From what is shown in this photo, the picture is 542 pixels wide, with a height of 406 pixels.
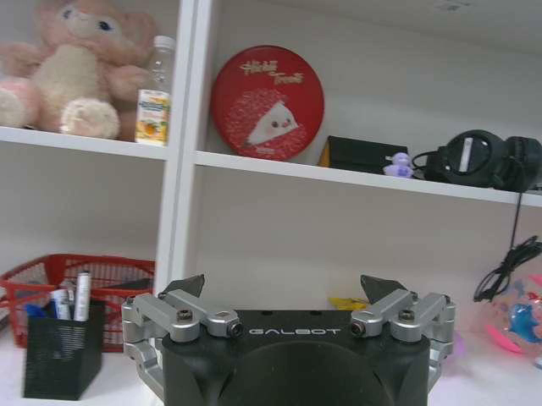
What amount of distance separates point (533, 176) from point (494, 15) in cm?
30.7

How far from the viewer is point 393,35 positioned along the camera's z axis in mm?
686

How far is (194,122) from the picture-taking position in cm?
43.7

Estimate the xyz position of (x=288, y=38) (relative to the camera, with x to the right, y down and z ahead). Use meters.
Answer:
(0.042, -0.336, 0.661)

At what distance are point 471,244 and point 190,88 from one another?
2.334 feet

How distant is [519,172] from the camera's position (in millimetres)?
533

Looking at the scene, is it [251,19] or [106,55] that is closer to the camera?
[106,55]

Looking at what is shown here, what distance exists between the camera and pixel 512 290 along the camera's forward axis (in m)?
0.737

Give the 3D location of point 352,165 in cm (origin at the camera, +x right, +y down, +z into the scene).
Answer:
(15.7, -7.3, 60.6)

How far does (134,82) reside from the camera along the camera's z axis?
543 millimetres

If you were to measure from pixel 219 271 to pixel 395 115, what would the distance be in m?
0.506

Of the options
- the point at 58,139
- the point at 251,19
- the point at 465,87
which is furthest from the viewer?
the point at 465,87

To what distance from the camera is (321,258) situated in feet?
2.387

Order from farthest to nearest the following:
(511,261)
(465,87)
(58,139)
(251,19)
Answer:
(465,87)
(251,19)
(511,261)
(58,139)

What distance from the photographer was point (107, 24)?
1.782 ft

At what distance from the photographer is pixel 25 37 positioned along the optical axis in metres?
0.606

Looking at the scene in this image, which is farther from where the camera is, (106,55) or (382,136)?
(382,136)

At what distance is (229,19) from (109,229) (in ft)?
1.574

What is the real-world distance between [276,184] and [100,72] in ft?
1.238

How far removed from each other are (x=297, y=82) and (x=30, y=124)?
437 millimetres

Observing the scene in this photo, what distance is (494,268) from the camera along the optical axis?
0.782 m

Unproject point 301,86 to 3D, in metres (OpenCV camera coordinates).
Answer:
(0.062, -0.219, 0.608)

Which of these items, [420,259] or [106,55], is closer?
[106,55]
